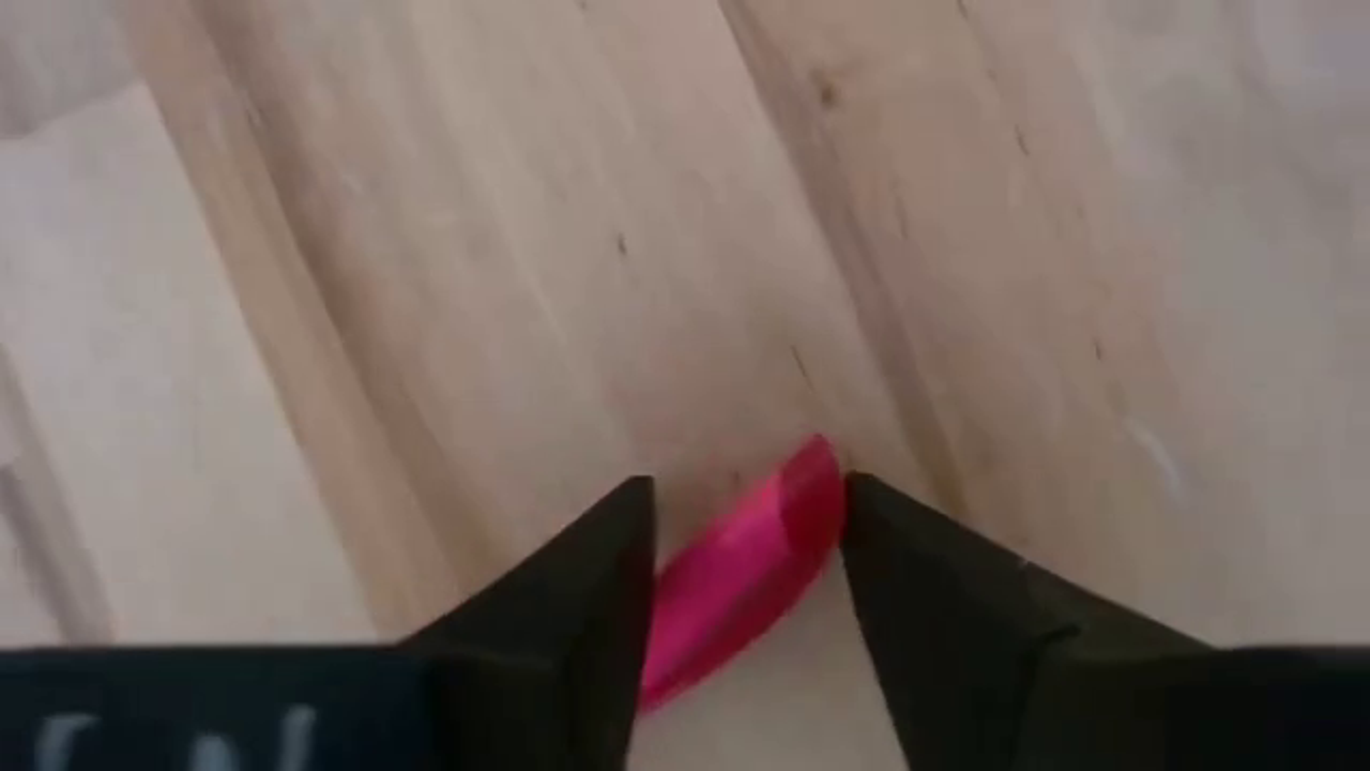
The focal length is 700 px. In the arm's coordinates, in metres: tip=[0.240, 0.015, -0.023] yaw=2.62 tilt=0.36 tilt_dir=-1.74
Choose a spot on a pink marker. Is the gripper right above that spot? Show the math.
Pink marker: pixel (737, 577)
Going straight down, the gripper lands at: (755, 512)
Error right in the picture ≈ -0.003 m
Error up in the picture ≈ -0.007 m
Picture right, in the arm's axes = (cos(yaw), sin(yaw)) = (cos(2.62), sin(2.62)) = (-0.867, 0.498)
Picture up, in the arm's axes = (-sin(yaw), cos(yaw)) = (-0.498, -0.867)
Move = error right × picture right + error up × picture up = -0.003 × (-0.867, 0.498) + (-0.007) × (-0.498, -0.867) = (0.006, 0.005) m
New position = tip + move = (0.240, 0.015) + (0.006, 0.005) = (0.246, 0.020) m
Distance to move = √(0.006² + 0.005²) = 0.008 m
Lined up (within 0.02 m)? 0.008 < 0.02, so yes
